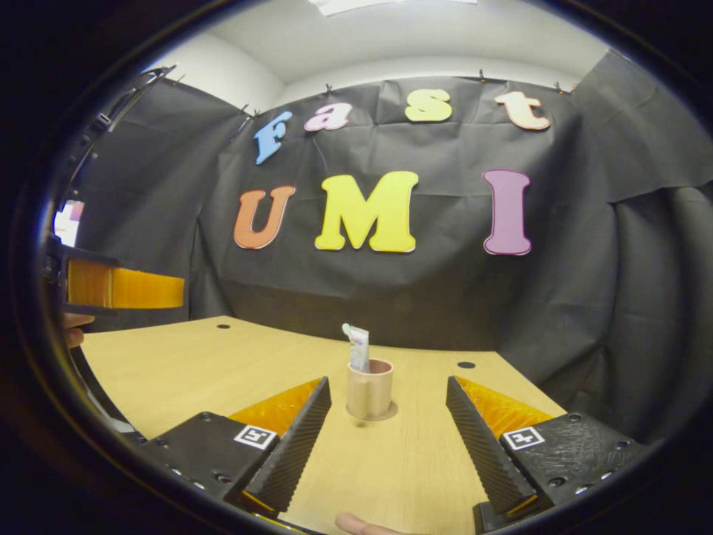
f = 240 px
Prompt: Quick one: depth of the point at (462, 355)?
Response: 63.1cm

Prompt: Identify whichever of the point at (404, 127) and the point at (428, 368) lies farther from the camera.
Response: the point at (404, 127)

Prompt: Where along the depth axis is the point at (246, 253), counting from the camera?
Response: 97.6cm

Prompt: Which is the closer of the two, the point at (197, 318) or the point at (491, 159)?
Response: the point at (491, 159)

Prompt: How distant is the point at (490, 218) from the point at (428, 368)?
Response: 52.0cm

